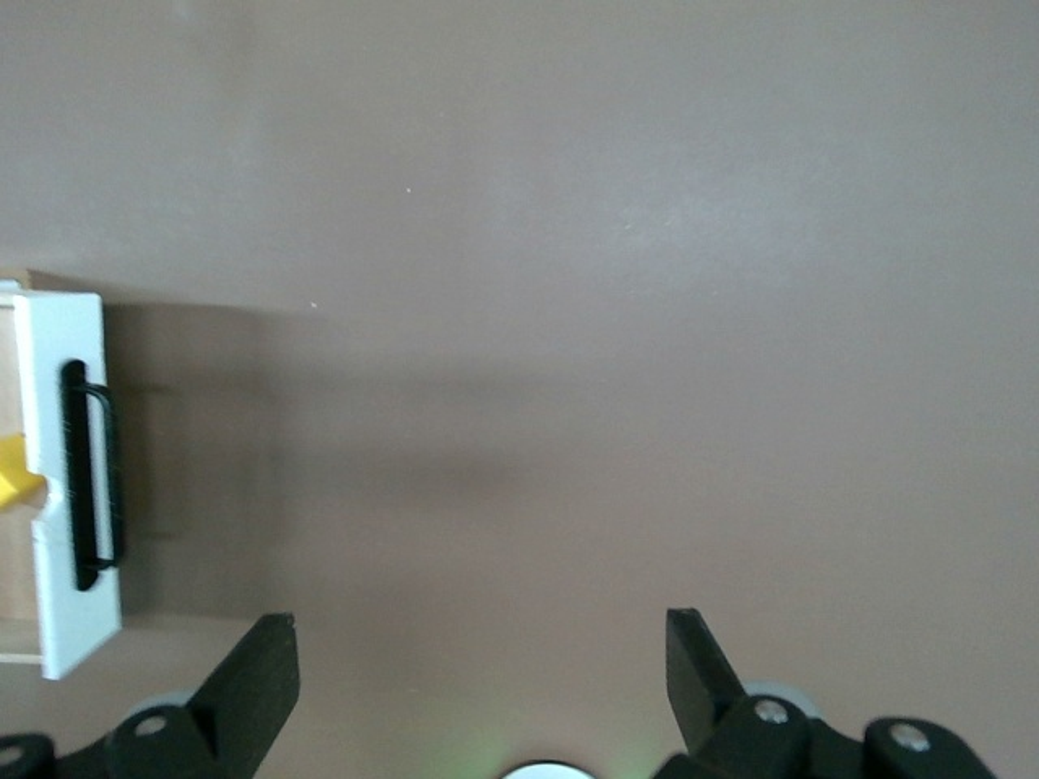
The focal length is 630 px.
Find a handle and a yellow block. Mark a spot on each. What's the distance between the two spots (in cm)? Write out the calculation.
Handle: at (77, 388), depth: about 52.1 cm
Yellow block: at (20, 482), depth: about 53.4 cm
Offset in the image plane: about 9.9 cm
Depth offset = 53.4 - 52.1 = 1.3 cm
Straight-line distance = sqrt(offset in the image plane^2 + depth offset^2) = sqrt(9.9^2 + 1.3^2) = 10.0 cm
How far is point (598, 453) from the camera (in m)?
0.646
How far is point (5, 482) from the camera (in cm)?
52.7
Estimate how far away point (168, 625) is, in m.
0.726
